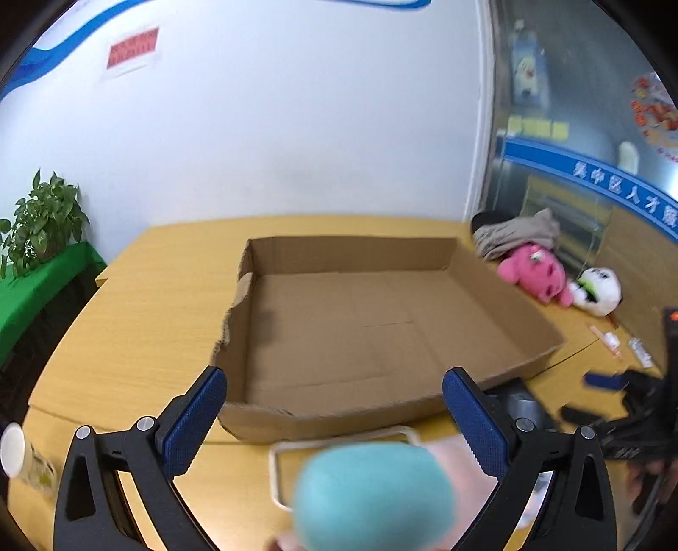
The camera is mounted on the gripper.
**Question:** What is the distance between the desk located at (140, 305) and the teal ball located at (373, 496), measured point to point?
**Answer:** around 49.3 cm

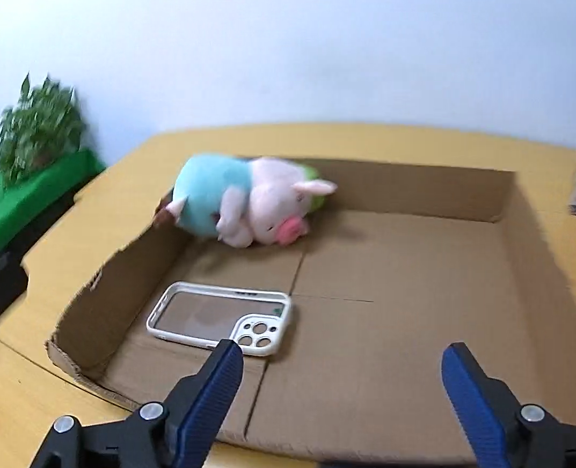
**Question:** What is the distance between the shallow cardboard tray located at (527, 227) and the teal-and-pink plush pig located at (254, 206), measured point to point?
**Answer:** around 31.1 cm

